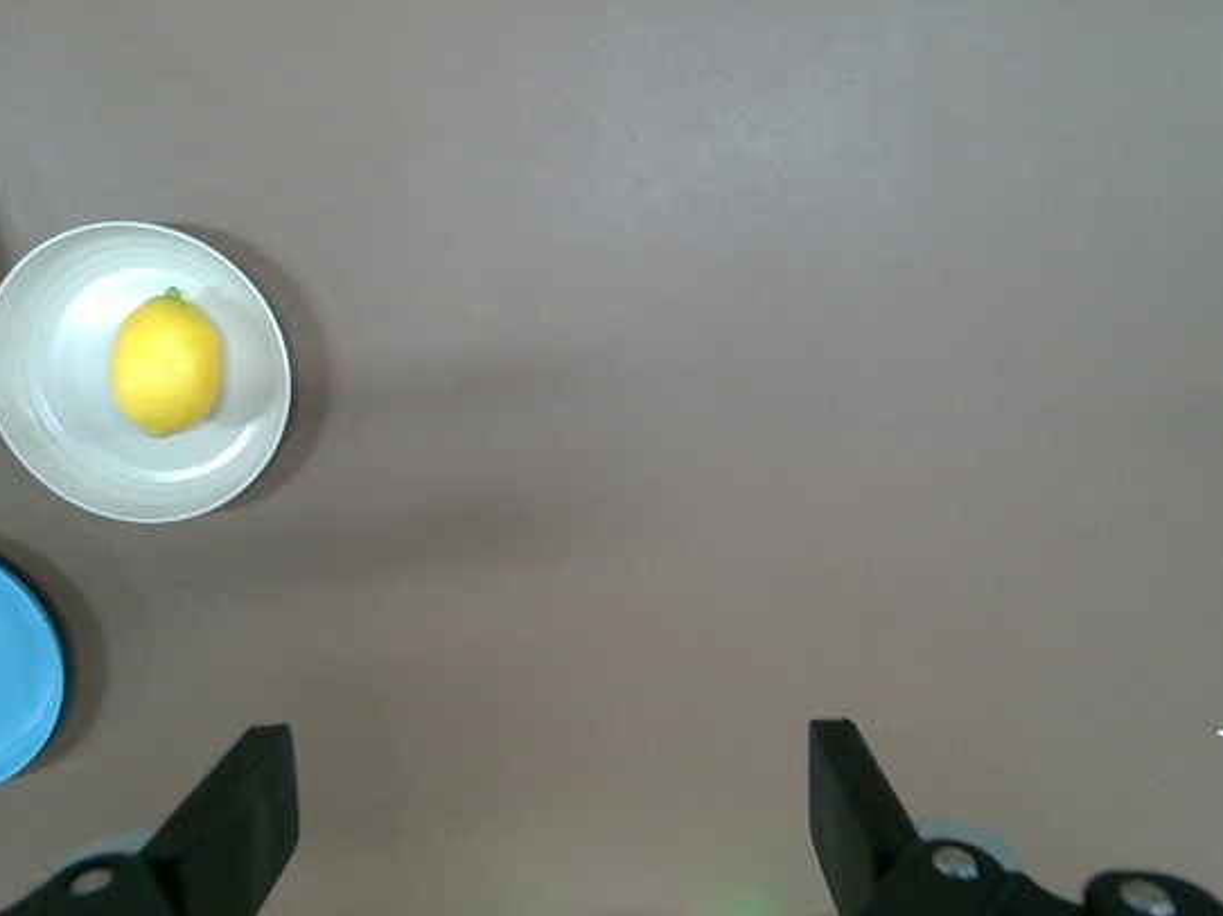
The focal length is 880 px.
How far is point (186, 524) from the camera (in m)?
0.608
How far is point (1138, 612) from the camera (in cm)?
64.2
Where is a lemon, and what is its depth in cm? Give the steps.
Position in the image: (168, 364)
Edge pixels: (138, 311), (195, 426)
Size in the image = √((195 - 138)² + (426 - 311)²) = 128 px
Actual size ≈ 7.7 cm
Depth = focal length · actual size / size in the image = 880 · 7.7 / 128 = 52.9 cm
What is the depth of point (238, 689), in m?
0.634
